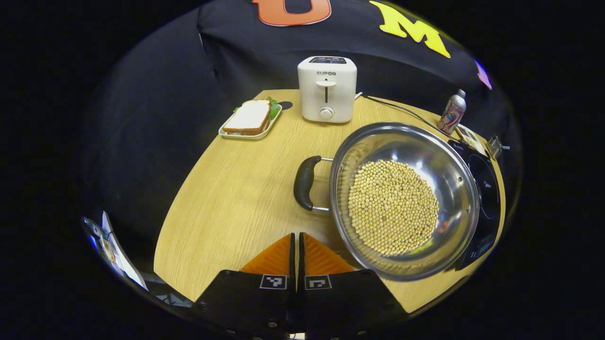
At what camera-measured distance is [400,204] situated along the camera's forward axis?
198 mm

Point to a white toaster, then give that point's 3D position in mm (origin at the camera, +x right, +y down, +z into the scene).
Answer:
(327, 89), at (49, -180, 243)

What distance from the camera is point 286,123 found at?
346 mm

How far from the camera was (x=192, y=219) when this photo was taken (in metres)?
0.210

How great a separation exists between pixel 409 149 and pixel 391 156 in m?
0.041

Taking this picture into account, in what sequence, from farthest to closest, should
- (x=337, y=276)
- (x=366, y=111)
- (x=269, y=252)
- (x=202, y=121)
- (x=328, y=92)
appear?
1. (x=202, y=121)
2. (x=366, y=111)
3. (x=328, y=92)
4. (x=269, y=252)
5. (x=337, y=276)

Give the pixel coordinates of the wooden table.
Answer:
(227, 198)

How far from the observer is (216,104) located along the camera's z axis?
512mm

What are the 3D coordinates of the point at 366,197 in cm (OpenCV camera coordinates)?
(10.0, 4.4, 21.4)

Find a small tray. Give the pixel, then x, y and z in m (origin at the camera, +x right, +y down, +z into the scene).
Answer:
[258, 136], at (-0.092, -0.087, 0.305)

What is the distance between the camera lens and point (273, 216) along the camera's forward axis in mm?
212

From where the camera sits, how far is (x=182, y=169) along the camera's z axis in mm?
509

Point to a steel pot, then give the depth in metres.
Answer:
(411, 141), 0.211 metres

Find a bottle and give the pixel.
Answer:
(451, 113)

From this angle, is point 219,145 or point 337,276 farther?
point 219,145

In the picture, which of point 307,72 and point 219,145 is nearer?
point 307,72

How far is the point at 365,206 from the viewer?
0.207m

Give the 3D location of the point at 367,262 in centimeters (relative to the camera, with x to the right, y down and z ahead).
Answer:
(6.5, 10.2, 11.5)

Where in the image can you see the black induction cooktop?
(487, 189)

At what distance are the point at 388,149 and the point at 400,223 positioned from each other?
0.143 m

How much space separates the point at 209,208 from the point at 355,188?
25.2 centimetres

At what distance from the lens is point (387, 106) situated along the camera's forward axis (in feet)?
1.239

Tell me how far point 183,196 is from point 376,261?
36.1cm
